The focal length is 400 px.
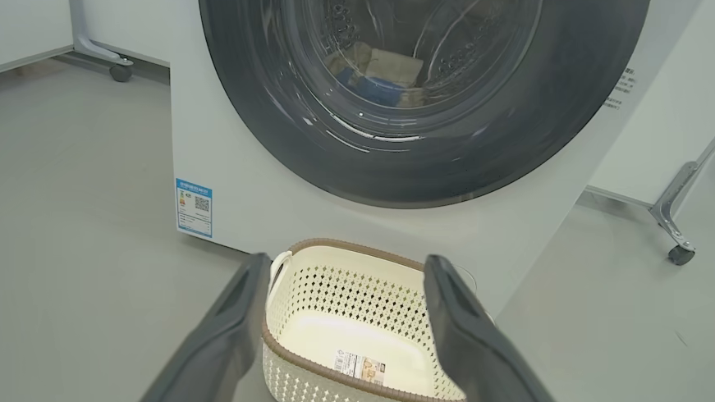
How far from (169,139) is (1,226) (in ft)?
1.443

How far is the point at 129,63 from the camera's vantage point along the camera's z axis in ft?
4.146

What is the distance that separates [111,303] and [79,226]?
0.659ft

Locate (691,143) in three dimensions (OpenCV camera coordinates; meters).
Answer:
(0.906, -0.155, 1.099)

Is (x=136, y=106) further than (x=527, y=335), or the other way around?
(x=136, y=106)

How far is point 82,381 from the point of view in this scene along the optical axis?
1.583 feet

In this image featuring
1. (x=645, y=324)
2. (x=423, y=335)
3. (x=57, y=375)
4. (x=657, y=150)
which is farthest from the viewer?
(x=657, y=150)

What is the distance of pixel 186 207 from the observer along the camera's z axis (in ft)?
2.201

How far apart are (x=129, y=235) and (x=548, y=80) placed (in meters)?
0.701

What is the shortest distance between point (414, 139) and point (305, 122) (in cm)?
14.3

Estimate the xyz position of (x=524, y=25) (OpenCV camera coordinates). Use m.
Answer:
(0.182, -0.191, 0.445)

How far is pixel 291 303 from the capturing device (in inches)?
24.14

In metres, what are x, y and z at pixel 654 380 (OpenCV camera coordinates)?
(0.532, 0.322, 0.717)

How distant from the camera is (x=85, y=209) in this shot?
73.9 centimetres

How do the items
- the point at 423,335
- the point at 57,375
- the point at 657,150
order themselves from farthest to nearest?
the point at 657,150 > the point at 423,335 > the point at 57,375

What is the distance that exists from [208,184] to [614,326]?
821 millimetres

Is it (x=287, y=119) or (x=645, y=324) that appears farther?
(x=645, y=324)

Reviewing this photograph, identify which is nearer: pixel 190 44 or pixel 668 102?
pixel 190 44

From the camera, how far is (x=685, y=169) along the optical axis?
113.5 centimetres

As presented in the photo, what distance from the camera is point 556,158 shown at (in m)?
0.510

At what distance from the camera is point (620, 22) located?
0.395 meters

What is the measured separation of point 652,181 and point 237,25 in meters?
1.218

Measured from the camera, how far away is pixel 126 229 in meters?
0.719
